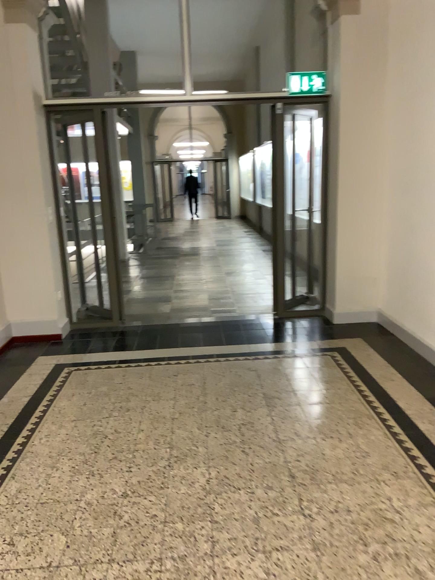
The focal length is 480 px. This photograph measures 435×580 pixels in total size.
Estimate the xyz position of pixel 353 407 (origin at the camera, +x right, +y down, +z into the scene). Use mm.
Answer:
(845, 748, 3020)

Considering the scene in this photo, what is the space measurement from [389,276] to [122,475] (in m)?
3.15

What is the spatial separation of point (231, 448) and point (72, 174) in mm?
3311

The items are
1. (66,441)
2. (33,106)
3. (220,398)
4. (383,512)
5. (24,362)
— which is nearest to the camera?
(383,512)

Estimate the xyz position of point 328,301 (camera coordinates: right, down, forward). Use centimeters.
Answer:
(111, 13, 488)

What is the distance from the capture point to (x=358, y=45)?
4230mm

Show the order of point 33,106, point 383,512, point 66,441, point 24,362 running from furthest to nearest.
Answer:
1. point 33,106
2. point 24,362
3. point 66,441
4. point 383,512

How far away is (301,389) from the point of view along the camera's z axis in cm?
332

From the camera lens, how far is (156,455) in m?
2.58

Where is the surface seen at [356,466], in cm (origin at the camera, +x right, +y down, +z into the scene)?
(69, 89, 242)

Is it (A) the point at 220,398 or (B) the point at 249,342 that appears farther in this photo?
(B) the point at 249,342

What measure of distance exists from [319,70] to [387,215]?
154 centimetres

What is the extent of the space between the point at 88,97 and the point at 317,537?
13.5 ft

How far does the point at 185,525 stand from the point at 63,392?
1698 millimetres

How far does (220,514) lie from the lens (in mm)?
2113

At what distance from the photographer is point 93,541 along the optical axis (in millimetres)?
1982

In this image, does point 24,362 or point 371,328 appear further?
point 371,328

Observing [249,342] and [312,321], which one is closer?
[249,342]

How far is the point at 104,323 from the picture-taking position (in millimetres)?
4902

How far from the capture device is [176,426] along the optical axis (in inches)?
113

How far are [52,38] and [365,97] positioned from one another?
2880 mm

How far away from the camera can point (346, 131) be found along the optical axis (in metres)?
4.38

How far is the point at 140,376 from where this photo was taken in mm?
3652
